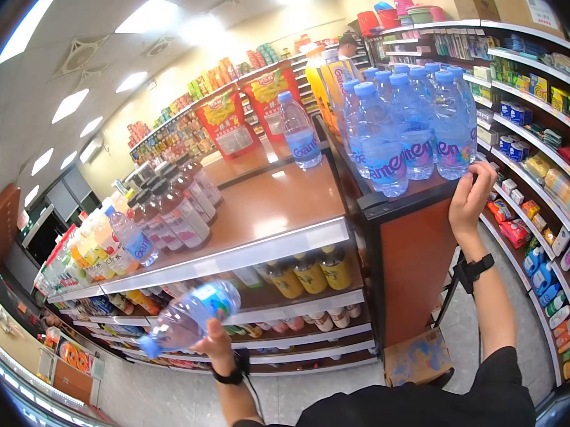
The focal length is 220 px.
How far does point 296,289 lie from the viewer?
55.6cm

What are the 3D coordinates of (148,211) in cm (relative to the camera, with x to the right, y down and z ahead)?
(-32.0, -0.7, 44.0)

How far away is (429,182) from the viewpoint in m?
0.337

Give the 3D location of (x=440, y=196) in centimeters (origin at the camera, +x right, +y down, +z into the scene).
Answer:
(26.9, -3.2, 30.9)

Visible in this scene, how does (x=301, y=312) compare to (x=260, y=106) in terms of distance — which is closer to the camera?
(x=301, y=312)

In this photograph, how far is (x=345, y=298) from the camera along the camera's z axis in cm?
54.3

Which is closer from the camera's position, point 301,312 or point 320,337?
point 301,312

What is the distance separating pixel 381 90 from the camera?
336mm

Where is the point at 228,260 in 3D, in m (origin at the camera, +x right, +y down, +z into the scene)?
(-0.112, 0.093, 0.421)

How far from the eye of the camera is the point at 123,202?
1.837 ft

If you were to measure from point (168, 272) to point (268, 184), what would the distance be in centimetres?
49.6

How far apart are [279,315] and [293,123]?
520 mm

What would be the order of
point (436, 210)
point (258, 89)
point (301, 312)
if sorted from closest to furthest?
point (436, 210) → point (301, 312) → point (258, 89)

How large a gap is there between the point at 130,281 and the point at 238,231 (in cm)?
47.6

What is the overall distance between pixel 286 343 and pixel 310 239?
0.806 metres

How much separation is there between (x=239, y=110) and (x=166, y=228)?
18.95 inches

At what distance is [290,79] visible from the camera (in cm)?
64.0

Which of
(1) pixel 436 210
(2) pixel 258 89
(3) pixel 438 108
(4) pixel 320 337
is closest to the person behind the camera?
(3) pixel 438 108

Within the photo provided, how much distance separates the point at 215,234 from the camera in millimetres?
902

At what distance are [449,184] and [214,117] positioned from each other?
2.465 feet

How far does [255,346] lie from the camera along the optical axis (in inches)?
36.56

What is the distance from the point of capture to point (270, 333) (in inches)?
32.74
